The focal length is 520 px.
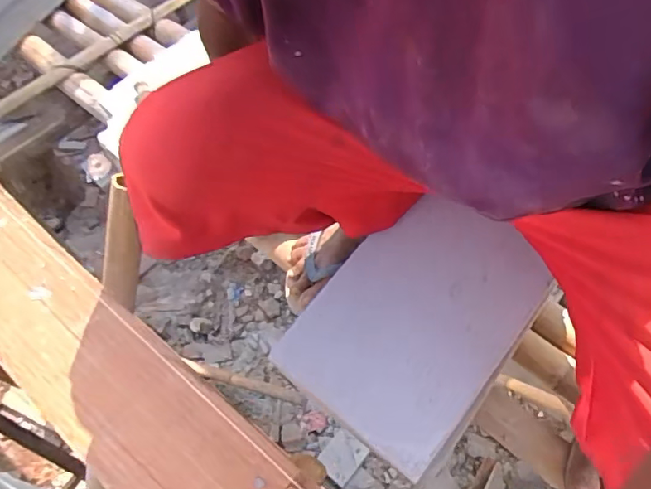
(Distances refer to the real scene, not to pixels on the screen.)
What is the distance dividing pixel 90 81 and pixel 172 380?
2.979 ft

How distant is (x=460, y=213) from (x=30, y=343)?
46.5 centimetres

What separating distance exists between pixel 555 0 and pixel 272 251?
0.758 m

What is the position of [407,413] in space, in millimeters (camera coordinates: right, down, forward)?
(83, 170, 510)

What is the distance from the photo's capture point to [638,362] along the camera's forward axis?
32.4cm

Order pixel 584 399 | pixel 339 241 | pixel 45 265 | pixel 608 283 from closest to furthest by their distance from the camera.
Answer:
pixel 608 283
pixel 584 399
pixel 45 265
pixel 339 241

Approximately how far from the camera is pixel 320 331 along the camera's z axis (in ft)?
1.859

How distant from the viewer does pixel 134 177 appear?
0.468 meters

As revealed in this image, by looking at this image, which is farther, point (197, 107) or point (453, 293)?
point (453, 293)

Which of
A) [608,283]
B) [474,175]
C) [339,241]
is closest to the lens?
[474,175]

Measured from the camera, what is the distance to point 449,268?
0.578 meters

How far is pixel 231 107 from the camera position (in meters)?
0.440

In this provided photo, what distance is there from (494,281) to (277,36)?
0.375 m

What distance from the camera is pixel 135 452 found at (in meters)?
0.432

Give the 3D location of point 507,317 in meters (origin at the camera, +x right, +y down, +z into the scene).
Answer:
(0.197, 0.078, 0.539)

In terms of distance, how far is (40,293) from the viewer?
1.752 ft

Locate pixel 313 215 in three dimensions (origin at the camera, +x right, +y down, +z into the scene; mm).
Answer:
(-10, -31, 553)

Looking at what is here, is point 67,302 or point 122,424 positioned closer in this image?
point 122,424

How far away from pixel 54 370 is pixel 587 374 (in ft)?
1.515

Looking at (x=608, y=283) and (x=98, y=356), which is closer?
(x=608, y=283)

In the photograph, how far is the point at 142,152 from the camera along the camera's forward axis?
456 millimetres

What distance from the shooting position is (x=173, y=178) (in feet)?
1.479

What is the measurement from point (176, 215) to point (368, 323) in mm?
230
